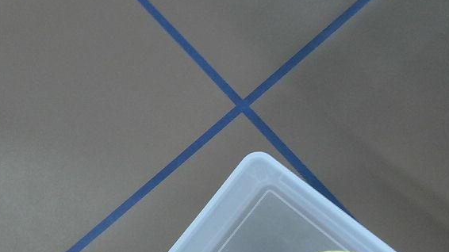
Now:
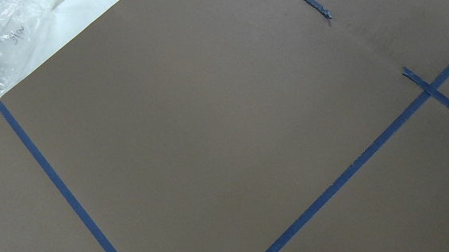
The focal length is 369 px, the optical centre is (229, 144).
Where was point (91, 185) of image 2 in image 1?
out of view
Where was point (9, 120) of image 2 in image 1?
out of view
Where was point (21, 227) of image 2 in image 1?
[87, 15]
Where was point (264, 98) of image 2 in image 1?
out of view
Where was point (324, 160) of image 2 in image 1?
out of view
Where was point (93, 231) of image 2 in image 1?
[156, 15]
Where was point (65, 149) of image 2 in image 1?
out of view
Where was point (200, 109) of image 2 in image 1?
out of view
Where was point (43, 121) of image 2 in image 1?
out of view
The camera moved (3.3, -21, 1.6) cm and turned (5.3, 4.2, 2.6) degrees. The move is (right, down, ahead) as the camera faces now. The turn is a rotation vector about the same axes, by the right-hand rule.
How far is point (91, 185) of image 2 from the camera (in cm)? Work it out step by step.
Match in image 1: out of view, so can't triangulate
Depth: about 44.8 cm
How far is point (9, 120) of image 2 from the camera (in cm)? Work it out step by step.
Match in image 1: out of view, so can't triangulate
Depth: about 48.8 cm
